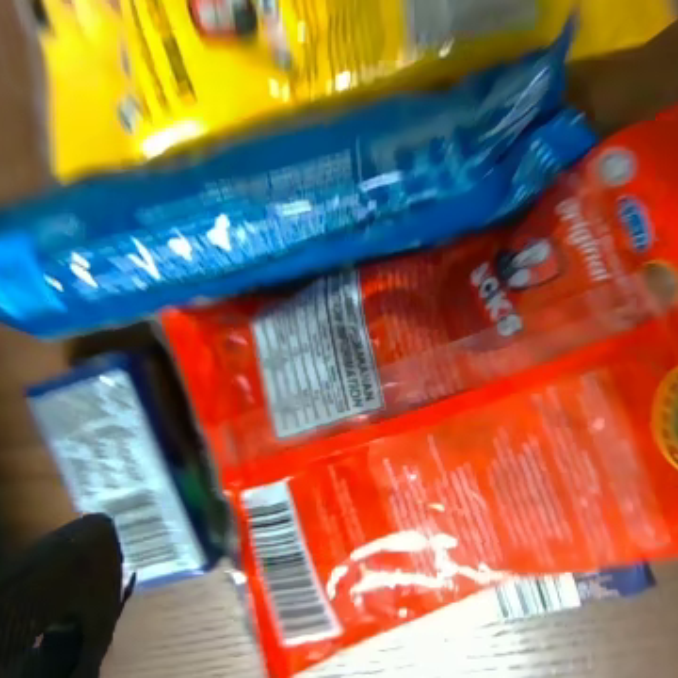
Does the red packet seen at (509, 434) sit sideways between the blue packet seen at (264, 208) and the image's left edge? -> no
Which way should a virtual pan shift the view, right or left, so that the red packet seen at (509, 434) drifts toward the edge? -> left
